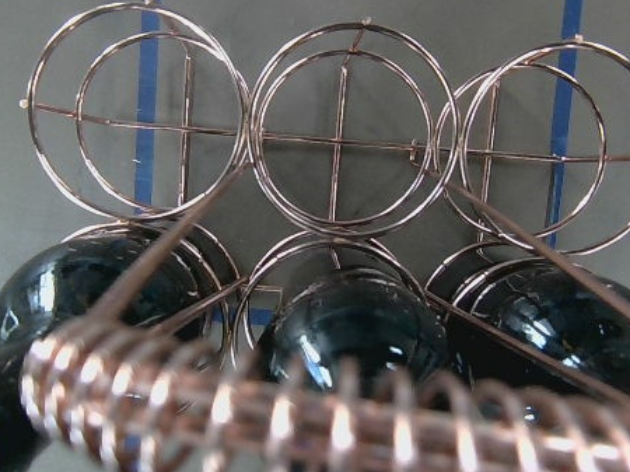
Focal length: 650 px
farthest of point column 605, row 0 and point column 241, row 446 = Point column 605, row 0.
depth to the handle @ column 433, row 433 = 10.8 centimetres.
point column 620, row 167 distance from the handle @ column 433, row 433 = 31.8 centimetres.
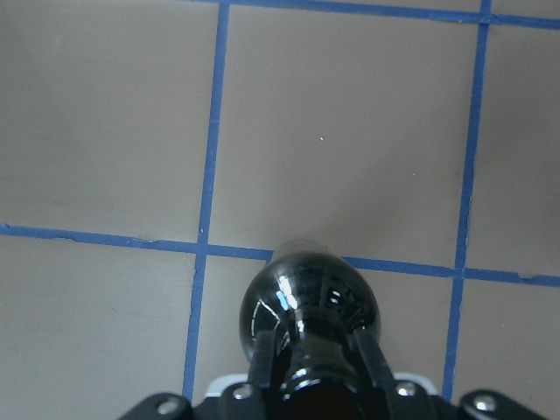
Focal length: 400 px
farthest of the bottle @ column 311, row 305 and point column 187, row 206 = Point column 187, row 206.
depth to point column 113, row 172 = 38.8 centimetres.
point column 400, row 182 distance from the bottle @ column 311, row 305 = 22.7 centimetres.
